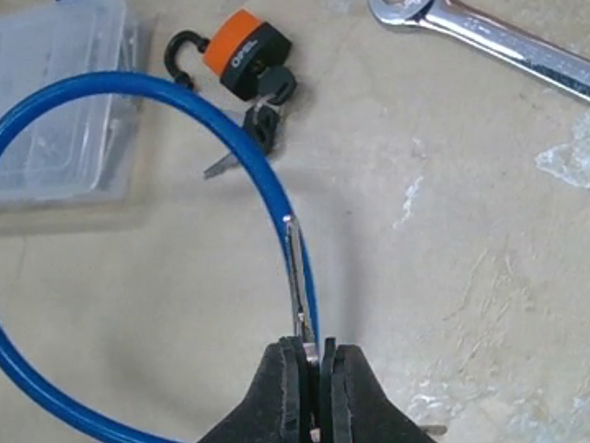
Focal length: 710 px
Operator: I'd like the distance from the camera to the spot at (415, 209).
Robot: Roughly 14.6in.
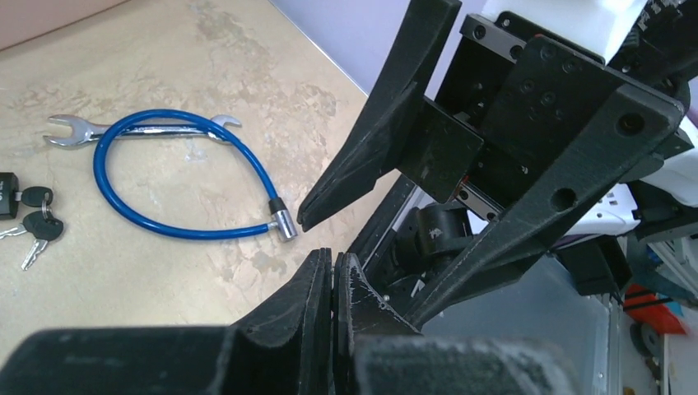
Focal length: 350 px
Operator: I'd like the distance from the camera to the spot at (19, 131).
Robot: Roughly 15.2in.
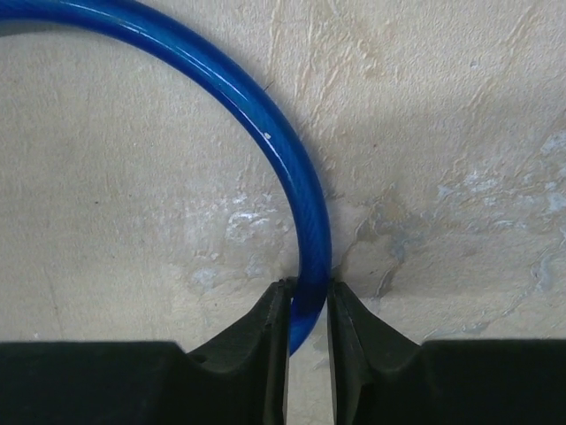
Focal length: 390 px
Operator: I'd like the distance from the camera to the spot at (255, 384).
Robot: Roughly 2.5in.
